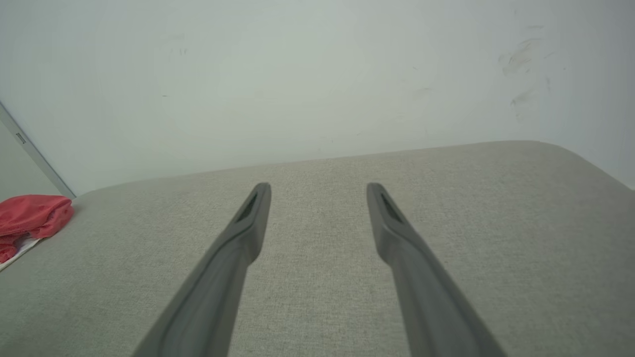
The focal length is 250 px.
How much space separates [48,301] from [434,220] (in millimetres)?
504

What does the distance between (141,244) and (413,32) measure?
629 mm

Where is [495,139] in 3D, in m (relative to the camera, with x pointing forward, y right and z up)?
(0.586, 0.441, 0.090)

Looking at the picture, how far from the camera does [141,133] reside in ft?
2.339

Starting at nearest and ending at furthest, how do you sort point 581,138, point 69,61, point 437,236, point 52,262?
point 437,236
point 52,262
point 581,138
point 69,61

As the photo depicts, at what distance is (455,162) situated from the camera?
1.293 feet

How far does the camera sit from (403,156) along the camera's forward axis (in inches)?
17.52

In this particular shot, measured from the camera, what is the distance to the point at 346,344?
0.199 m

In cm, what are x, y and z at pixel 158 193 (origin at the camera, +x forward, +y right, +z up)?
(49.6, -32.3, -3.7)

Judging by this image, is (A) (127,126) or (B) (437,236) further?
(A) (127,126)

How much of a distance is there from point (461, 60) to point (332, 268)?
0.522 metres

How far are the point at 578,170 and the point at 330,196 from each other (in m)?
0.363

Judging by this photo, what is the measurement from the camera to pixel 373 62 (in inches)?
21.19

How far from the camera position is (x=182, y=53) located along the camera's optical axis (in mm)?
579

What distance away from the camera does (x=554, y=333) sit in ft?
0.578

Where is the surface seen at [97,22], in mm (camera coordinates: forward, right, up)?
(567, -534, 376)

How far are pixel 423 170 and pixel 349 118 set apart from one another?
0.272 m

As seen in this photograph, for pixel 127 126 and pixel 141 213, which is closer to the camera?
pixel 141 213

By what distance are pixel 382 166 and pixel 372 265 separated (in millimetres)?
211

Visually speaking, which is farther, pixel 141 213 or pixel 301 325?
pixel 141 213

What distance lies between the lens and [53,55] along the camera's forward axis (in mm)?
624

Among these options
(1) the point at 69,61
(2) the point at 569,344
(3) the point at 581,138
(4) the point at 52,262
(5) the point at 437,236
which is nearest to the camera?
(2) the point at 569,344

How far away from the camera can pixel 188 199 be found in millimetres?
441
